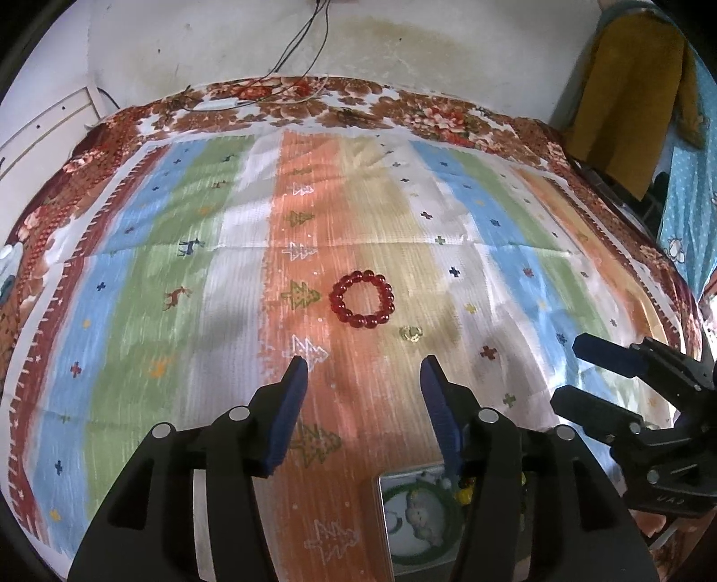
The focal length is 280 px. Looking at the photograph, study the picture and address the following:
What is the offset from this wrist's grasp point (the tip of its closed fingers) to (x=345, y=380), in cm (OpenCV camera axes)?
(-1.6, 4.0, 10.5)

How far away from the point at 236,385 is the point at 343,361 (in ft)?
0.324

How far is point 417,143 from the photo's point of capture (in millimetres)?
629

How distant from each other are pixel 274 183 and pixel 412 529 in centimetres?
48.1

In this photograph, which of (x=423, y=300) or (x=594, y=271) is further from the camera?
(x=594, y=271)

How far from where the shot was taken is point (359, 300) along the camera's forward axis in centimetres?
29.2

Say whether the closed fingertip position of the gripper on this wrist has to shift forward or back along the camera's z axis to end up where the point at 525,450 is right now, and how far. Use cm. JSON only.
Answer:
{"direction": "back", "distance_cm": 6.9}

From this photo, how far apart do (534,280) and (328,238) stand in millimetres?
314

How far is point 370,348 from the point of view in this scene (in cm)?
25.9

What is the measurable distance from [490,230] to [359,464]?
40.1 cm

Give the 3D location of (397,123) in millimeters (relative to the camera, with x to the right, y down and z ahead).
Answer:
(99, -506, 693)

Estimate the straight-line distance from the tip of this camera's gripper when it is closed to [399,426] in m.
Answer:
0.118

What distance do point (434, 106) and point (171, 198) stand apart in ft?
2.896

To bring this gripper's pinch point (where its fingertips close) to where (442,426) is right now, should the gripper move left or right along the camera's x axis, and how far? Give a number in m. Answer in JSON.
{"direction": "right", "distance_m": 0.027}

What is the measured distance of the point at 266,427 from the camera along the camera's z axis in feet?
0.236

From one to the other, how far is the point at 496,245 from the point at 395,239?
0.173m

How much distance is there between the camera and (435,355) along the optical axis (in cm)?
26.3

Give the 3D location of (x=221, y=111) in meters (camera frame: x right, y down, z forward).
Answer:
(-0.423, -0.547, 0.602)

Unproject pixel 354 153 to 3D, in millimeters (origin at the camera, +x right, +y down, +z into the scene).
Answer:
(-19, -297, 520)

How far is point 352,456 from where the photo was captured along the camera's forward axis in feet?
0.631

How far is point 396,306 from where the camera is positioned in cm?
29.6

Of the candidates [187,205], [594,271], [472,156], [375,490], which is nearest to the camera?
[375,490]

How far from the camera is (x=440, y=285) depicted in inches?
12.80

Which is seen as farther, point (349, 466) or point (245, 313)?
point (245, 313)

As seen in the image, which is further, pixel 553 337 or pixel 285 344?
pixel 553 337

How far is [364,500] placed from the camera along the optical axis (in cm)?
16.9

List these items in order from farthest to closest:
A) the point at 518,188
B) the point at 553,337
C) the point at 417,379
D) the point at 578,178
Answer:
1. the point at 578,178
2. the point at 518,188
3. the point at 553,337
4. the point at 417,379
